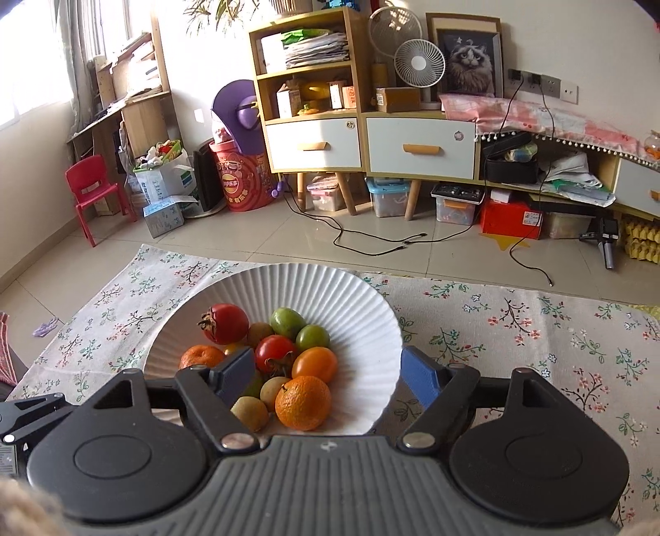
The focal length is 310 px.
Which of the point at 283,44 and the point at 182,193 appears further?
the point at 182,193

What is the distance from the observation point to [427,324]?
0.886 feet

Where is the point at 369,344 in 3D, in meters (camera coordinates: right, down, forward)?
(0.032, 0.048, 0.227)

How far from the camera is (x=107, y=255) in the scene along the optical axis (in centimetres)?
127.8

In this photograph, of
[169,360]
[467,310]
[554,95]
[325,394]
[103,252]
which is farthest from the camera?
[103,252]

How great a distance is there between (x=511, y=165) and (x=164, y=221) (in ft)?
4.822

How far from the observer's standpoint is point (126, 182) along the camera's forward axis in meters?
1.514

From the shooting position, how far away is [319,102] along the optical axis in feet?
3.416

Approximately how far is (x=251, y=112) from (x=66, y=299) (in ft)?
3.821

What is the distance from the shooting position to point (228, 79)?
1.223 metres

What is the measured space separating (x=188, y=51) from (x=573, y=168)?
1.829 metres

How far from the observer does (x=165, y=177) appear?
4.398 ft

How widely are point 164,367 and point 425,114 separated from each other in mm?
955

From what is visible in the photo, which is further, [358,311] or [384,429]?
[358,311]

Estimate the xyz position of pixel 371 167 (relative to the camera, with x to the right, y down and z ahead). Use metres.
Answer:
(0.154, -0.392, 1.008)

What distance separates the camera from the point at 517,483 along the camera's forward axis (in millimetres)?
38

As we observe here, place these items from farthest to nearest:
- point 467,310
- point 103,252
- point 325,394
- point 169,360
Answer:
point 103,252 → point 467,310 → point 169,360 → point 325,394

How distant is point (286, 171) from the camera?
1.140 metres

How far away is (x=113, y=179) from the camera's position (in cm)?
158.6

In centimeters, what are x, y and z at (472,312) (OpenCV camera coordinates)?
(14.0, 3.1, 27.1)

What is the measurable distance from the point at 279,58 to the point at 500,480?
1190 mm

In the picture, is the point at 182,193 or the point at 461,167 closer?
the point at 461,167

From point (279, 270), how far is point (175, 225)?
4.251ft
